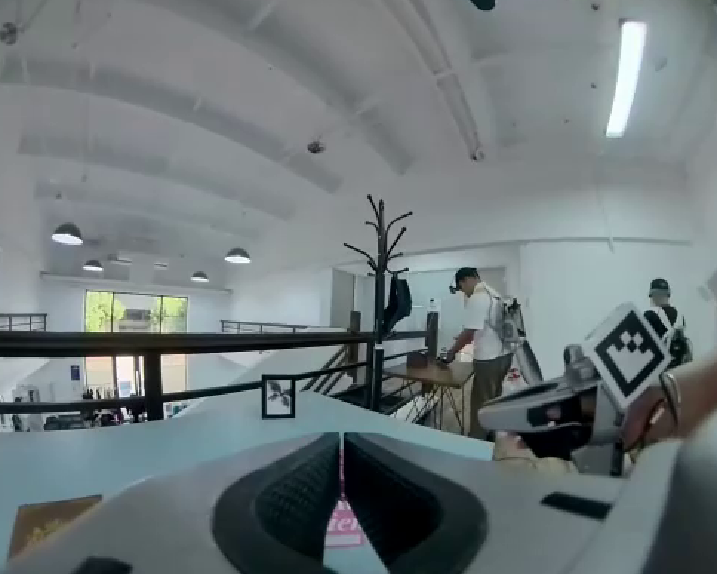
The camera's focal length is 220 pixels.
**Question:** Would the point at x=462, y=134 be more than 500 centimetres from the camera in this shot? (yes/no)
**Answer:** No.

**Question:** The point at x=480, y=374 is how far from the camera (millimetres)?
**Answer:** 1644

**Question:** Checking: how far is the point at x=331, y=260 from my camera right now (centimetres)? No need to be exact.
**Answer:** 418

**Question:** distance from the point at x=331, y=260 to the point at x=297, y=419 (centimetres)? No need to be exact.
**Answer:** 366

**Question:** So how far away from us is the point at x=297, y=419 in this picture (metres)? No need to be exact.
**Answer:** 0.65

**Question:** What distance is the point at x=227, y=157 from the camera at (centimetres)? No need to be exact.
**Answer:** 312

